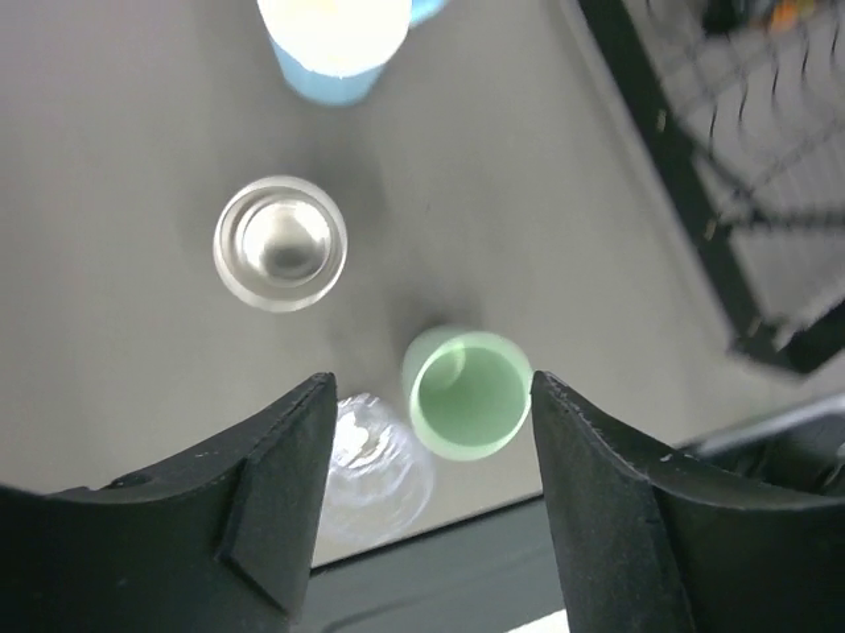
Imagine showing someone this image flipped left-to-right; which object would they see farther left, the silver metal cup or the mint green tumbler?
the mint green tumbler

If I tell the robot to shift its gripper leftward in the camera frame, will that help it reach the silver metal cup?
yes

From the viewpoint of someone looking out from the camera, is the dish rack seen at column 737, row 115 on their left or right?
right

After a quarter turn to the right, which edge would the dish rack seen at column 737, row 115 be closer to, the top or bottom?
bottom

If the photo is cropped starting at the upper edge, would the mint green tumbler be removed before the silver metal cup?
no

